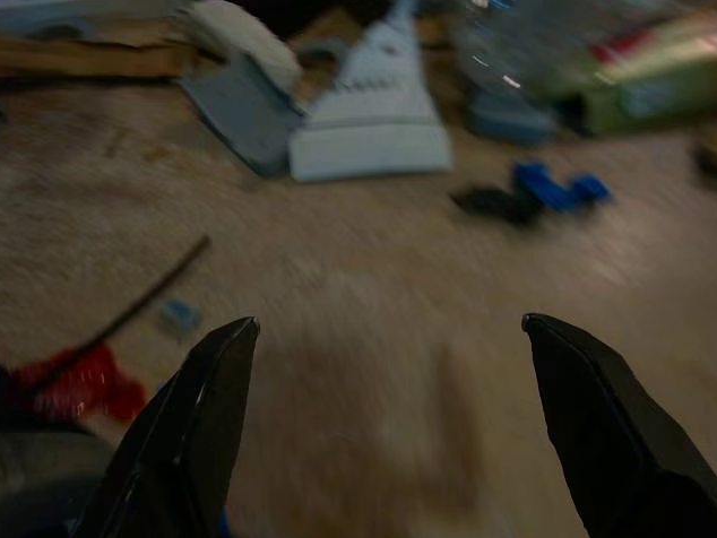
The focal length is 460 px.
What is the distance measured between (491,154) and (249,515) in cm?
19.4

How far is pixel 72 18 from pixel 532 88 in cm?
32.0

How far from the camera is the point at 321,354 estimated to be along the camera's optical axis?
0.182m

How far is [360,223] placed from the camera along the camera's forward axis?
0.216 m

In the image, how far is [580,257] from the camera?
0.656 ft

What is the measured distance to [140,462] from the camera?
66 mm

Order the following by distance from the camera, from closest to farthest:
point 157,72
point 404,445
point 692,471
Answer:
point 692,471, point 404,445, point 157,72

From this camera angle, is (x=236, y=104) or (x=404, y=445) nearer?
(x=404, y=445)

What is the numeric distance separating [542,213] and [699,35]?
120 millimetres

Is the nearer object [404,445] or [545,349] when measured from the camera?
[545,349]

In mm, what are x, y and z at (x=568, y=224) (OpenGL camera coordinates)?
(95, 20, -210)

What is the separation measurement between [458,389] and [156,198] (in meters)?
0.170

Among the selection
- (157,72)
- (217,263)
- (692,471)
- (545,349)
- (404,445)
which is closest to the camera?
(692,471)

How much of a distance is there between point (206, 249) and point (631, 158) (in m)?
0.213

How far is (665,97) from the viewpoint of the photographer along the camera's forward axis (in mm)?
229

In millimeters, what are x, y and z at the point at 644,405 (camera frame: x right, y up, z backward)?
(45, -22, -74)

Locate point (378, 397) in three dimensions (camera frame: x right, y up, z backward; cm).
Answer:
(0.7, -4.8, -17.2)

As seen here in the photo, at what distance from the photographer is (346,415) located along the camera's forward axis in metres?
0.169

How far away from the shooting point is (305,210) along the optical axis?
0.727ft

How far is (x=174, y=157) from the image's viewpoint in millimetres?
246

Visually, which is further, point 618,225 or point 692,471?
point 618,225

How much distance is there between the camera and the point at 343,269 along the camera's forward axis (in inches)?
7.97

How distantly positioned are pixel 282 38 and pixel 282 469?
28.5 cm
